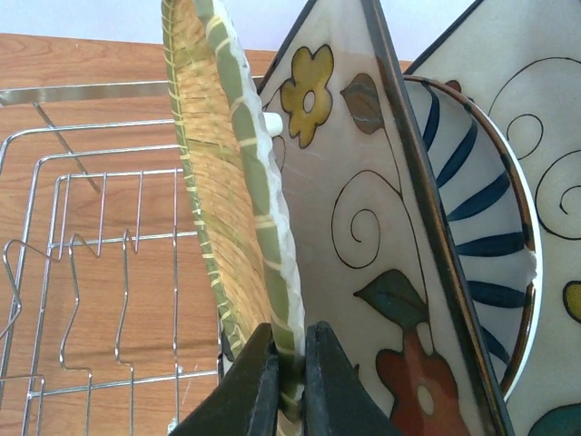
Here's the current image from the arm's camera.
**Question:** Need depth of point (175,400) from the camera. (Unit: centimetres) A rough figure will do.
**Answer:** 27 cm or so.

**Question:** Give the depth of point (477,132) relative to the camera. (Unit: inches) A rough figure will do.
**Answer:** Point (477,132) sits about 6 in away.

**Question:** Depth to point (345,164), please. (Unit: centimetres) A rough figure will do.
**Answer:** 15 cm.

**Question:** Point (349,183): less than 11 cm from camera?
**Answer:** no

